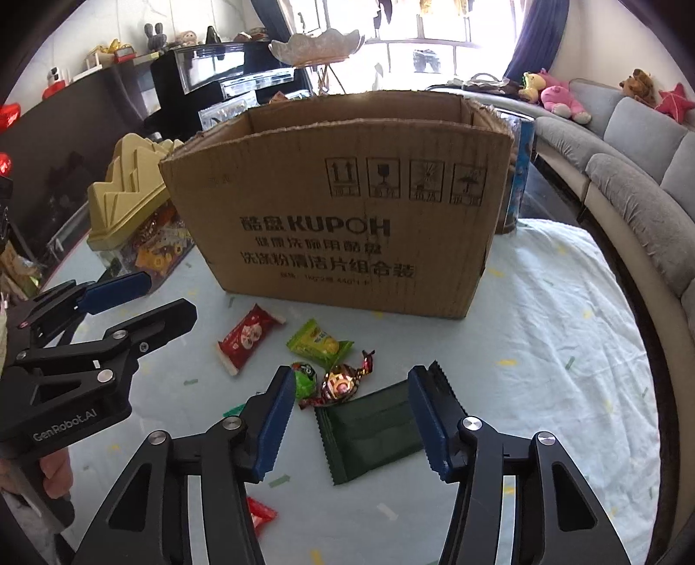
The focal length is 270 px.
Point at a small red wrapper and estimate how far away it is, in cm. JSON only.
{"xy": [235, 350], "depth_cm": 19.1}
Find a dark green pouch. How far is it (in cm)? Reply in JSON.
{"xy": [368, 432], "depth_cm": 15.1}
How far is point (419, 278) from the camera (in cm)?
17.7
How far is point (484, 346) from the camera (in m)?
0.19
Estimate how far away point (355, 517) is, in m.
0.12
